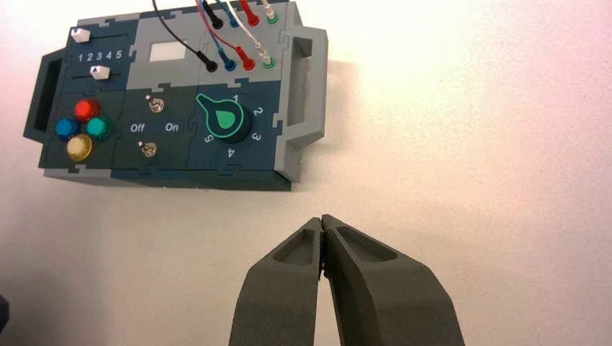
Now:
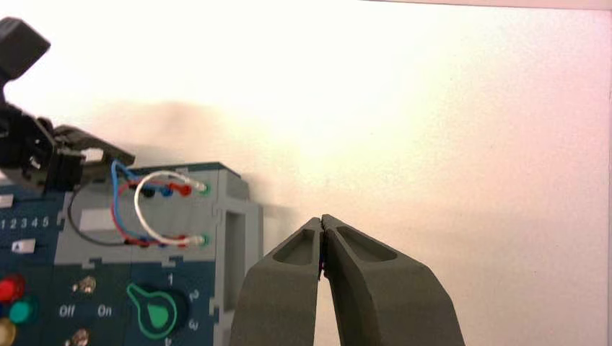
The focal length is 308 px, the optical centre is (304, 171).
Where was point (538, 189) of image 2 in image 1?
out of view
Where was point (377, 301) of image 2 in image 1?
on the gripper
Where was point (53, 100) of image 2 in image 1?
hidden
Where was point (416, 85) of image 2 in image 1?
[498, 29]
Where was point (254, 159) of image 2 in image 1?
hidden
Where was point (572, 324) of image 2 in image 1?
out of view
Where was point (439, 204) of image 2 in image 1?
[517, 159]
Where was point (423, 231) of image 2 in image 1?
[496, 186]
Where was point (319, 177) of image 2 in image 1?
[381, 124]
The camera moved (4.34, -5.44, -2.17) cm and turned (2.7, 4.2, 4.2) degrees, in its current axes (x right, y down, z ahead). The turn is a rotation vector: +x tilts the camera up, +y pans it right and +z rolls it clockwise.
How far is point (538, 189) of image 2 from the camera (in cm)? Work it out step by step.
In image 1: out of view, so can't triangulate
Depth by eye ≈ 36.7 cm
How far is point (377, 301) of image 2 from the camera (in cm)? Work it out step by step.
In image 1: it moves with the camera, so can't triangulate
Depth by eye ≈ 7.1 cm
